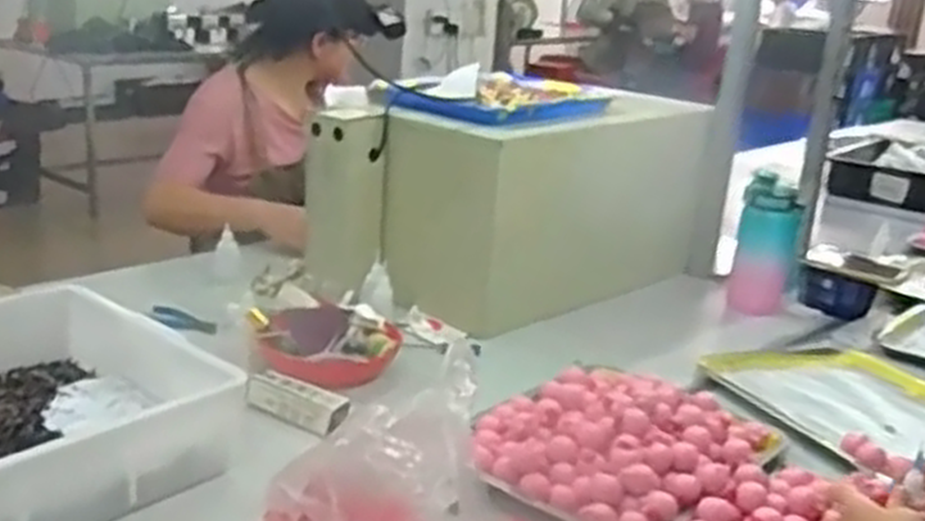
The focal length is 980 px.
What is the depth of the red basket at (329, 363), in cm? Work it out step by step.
Edges: (259, 330), (384, 370)
Physical size ~ 16.8 cm
Size in pixels = sqrt((384 - 259)**2 + (370 - 330)**2) = 131 px
Distance from the camera = focal length * physical size / size in pixels = 980 * 16.8 / 131 = 125.7 cm
